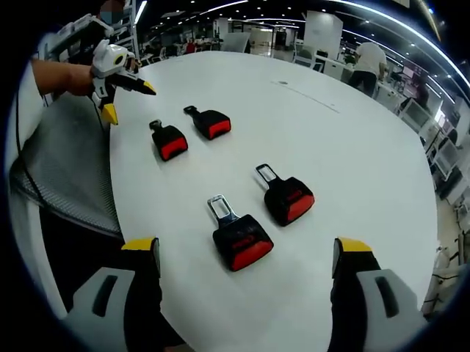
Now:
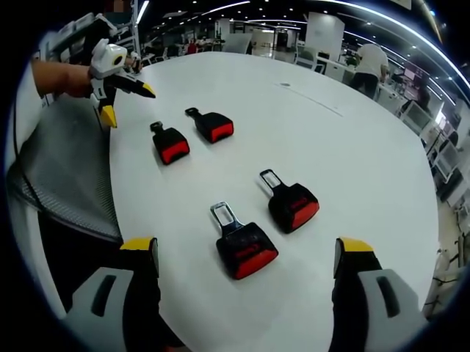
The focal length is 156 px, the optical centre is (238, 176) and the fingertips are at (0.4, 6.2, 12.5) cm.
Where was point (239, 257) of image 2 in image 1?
[235, 249]
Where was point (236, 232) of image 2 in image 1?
[232, 224]
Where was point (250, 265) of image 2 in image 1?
[246, 256]
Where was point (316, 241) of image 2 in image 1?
[312, 234]
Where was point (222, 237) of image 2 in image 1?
[219, 229]
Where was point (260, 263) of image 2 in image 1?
[256, 255]
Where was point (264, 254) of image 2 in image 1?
[260, 245]
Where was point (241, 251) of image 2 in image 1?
[237, 242]
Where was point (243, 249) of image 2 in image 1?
[239, 241]
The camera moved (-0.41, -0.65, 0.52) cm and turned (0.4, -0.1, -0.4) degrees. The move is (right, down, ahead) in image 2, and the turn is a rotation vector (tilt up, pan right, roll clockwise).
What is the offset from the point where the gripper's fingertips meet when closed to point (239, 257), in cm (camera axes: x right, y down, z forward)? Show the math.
Match in image 1: (235, 249)
Lens distortion: small
Without the rotation = (235, 249) rotated by (-0.4, 0.1, 0.4) degrees = (235, 250)
Parallax in y = 250 - 257 = -7 px, too small to triangulate
Estimated depth ≈ 13.5 cm
Right of the camera ≈ 0.1 cm
Down from the camera ≈ 7.9 cm
Offset = (right, down, depth) - fingertips = (0.1, 7.9, 13.5) - (0.4, 6.2, 12.5) = (-0.3, 1.7, 1.0) cm
Between the fingers? maybe
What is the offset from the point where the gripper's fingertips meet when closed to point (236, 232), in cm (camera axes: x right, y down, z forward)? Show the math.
Match in image 1: (232, 224)
Lens distortion: small
Without the rotation = (232, 224) rotated by (-0.4, 0.1, 0.4) degrees = (232, 225)
Parallax in y = 225 - 232 = -7 px, too small to triangulate
Estimated depth ≈ 15.4 cm
Right of the camera ≈ -0.3 cm
Down from the camera ≈ 5.9 cm
Offset = (right, down, depth) - fingertips = (-0.3, 5.9, 15.4) - (0.4, 6.2, 12.5) = (-0.7, -0.3, 2.9) cm
Between the fingers? no
